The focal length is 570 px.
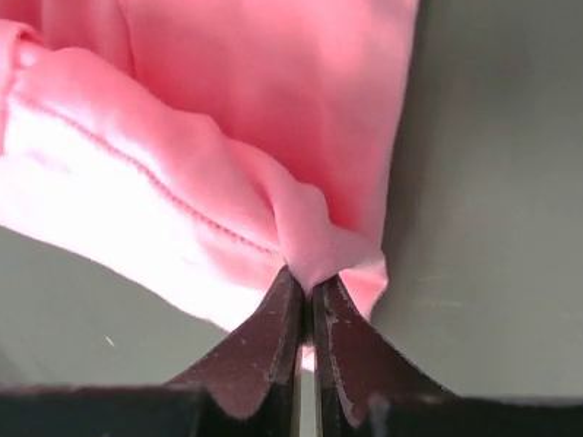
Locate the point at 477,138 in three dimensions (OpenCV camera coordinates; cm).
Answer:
(5.5, -2.4, 16.5)

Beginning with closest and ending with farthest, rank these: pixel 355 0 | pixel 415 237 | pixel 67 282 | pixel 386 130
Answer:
pixel 355 0 → pixel 386 130 → pixel 415 237 → pixel 67 282

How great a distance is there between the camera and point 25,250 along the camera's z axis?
1.272 feet

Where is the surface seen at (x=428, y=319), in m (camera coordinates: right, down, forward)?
(0.055, 0.040, 0.226)

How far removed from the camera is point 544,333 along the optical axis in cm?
19.9

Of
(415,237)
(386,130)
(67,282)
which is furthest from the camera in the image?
(67,282)

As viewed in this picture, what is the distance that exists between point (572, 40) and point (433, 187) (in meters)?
0.06

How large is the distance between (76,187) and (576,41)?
153mm

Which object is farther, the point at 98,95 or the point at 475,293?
the point at 475,293

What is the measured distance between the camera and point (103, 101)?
16.8 cm

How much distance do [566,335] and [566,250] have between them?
3.9 cm

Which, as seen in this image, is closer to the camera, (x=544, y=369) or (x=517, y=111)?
(x=517, y=111)

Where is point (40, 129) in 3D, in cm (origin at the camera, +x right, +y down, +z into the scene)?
(-7.8, -2.8, 18.0)

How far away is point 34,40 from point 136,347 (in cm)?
25.3

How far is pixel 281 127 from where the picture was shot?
0.578ft

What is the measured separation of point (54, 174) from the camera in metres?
0.19

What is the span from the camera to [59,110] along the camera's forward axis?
0.17 m

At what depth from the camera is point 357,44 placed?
0.494ft

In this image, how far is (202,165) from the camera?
0.514 ft

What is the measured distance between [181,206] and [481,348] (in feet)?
0.43

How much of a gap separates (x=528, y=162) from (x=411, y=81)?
4.1 centimetres

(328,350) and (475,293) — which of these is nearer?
(328,350)

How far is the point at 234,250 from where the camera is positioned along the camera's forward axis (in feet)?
0.52
